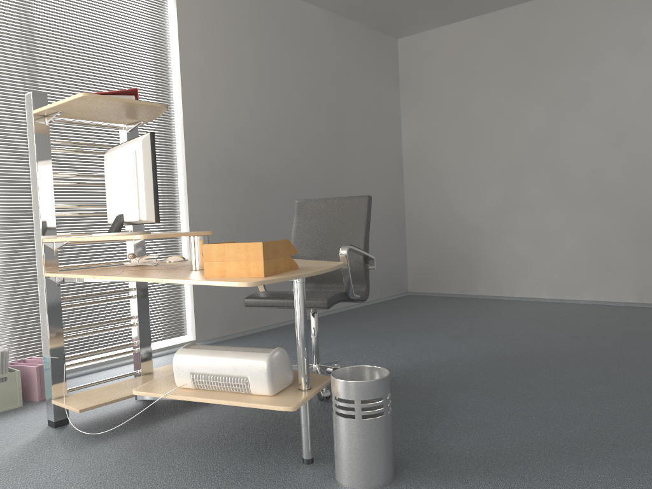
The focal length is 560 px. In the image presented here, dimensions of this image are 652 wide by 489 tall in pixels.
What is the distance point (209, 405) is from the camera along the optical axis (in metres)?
2.88

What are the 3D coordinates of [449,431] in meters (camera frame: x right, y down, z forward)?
(0.52, 0.79, 2.37)

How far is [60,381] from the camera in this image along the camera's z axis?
2.67 m

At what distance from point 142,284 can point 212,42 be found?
2.33 metres

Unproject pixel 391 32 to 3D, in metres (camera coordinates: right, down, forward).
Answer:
(0.73, -2.38, 6.35)

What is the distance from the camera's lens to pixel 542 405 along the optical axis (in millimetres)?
2638

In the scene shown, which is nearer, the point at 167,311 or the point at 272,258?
the point at 272,258

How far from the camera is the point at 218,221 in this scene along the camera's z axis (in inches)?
177

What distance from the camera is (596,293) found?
17.6 ft

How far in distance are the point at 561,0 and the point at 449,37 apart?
1.18 metres

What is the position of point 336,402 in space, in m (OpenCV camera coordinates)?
(0.04, 0.54, 1.94)

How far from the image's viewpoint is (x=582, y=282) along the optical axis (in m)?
5.45

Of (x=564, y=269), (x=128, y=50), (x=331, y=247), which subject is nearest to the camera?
(x=331, y=247)

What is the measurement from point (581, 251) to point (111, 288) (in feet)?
13.9

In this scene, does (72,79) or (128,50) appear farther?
(128,50)

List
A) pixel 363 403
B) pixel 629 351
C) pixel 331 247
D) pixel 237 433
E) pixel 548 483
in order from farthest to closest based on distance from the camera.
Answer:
pixel 629 351, pixel 331 247, pixel 237 433, pixel 363 403, pixel 548 483

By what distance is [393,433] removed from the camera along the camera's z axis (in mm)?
2375

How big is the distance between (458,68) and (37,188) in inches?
188

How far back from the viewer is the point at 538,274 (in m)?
5.71

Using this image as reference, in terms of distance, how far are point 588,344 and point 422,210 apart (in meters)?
3.01

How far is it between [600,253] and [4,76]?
5.03m

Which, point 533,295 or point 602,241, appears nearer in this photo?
point 602,241

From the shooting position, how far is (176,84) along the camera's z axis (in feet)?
14.0
